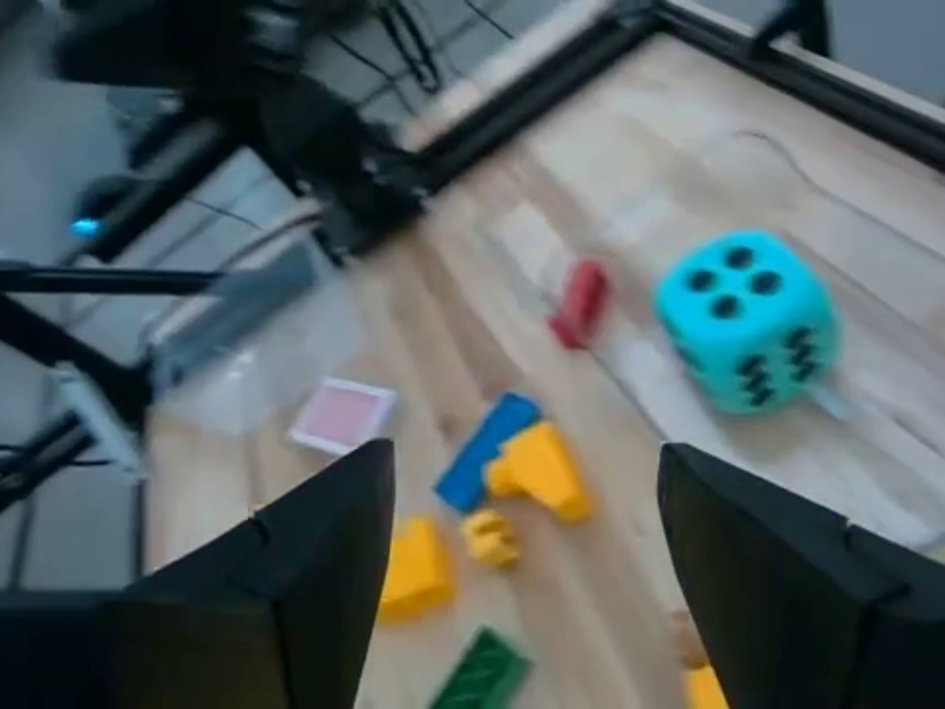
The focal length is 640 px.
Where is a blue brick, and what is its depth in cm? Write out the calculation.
Pixel: (514, 414)
Opposite edges: (449, 505), (526, 398)
Size in the image = √((526 − 449)² + (505 − 398)²) = 132 px
True size ≈ 9.8 cm
Depth = focal length × true size / size in the image = 640 × 9.8 / 132 = 47.5 cm
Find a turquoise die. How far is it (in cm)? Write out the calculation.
Pixel: (741, 302)
Opposite edges: (699, 251), (800, 392)
Size in the image = √((800 − 699)² + (392 − 251)²) = 173 px
True size ≈ 10.5 cm
Depth = focal length × true size / size in the image = 640 × 10.5 / 173 = 38.8 cm
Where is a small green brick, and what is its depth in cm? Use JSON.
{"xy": [493, 668], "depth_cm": 38.2}
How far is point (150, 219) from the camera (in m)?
0.987
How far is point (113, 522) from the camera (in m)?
2.001
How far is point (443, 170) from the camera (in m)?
0.707
